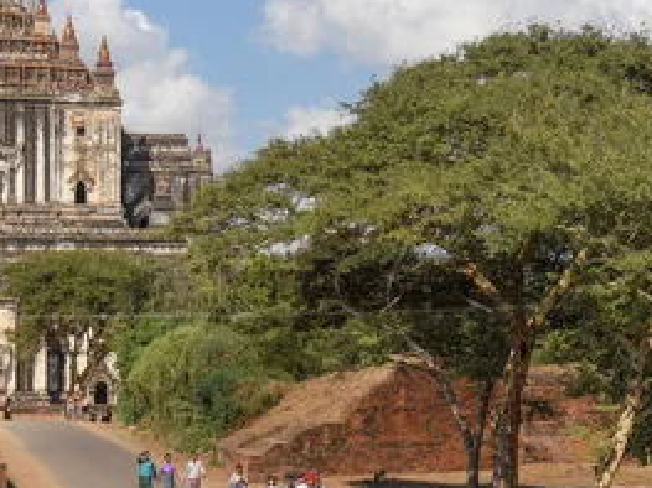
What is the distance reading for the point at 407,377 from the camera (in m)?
34.8

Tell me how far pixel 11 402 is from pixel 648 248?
46.6 meters

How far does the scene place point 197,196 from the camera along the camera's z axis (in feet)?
83.7

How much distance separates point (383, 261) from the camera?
25821 mm

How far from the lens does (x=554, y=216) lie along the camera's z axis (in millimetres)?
19640

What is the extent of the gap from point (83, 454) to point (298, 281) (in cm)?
1646

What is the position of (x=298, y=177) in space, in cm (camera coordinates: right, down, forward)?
(-41, -102, 2462)

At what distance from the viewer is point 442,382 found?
2716cm

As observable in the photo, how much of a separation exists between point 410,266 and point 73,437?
81.3ft

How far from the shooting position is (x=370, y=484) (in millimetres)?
32625

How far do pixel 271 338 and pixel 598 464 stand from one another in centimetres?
1109

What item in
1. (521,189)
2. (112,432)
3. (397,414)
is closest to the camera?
(521,189)

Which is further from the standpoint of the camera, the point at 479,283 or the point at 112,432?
the point at 112,432

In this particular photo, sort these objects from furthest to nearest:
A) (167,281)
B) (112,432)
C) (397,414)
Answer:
(167,281) → (112,432) → (397,414)

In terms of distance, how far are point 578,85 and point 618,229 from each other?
571 cm

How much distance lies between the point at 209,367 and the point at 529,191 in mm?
22039

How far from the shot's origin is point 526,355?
931 inches

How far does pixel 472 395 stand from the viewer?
35.8 meters

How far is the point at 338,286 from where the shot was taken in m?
26.5

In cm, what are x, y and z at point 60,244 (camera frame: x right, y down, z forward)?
(-1311, 0, 8003)

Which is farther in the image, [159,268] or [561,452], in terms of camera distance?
[159,268]

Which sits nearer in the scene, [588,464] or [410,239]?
[410,239]

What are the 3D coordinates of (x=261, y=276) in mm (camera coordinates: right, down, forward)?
(-1054, 527, 26443)
